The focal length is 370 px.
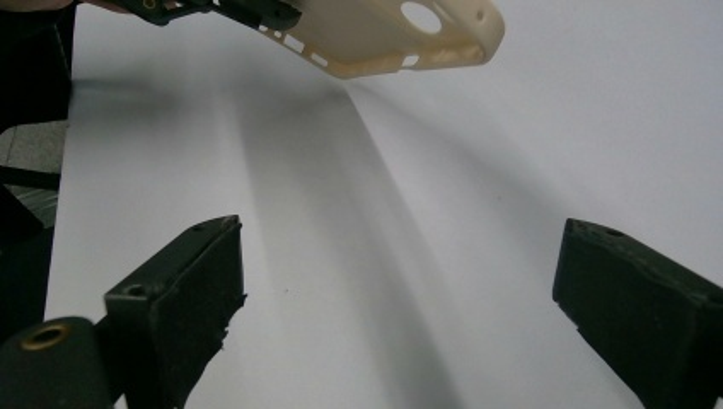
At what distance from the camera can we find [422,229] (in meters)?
0.204

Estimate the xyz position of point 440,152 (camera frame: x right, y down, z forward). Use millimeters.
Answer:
(50, -32, 230)

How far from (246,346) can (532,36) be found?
287mm

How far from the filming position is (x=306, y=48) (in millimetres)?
248

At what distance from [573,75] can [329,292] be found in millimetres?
215

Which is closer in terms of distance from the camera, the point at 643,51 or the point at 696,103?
the point at 696,103

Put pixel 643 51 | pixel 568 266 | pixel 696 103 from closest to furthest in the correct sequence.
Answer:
pixel 568 266 → pixel 696 103 → pixel 643 51

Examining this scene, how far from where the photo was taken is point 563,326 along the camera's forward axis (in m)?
0.166

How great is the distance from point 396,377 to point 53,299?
205mm

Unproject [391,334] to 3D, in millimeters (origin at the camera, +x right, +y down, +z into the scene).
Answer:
(14, 62, 176)

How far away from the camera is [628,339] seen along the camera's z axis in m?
0.071

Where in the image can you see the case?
[401, 33]

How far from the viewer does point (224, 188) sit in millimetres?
243

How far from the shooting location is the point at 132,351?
0.191 feet

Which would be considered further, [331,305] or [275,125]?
[275,125]

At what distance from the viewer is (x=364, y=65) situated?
0.774ft

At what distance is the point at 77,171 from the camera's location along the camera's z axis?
0.275 m

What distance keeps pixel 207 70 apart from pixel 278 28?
0.158m
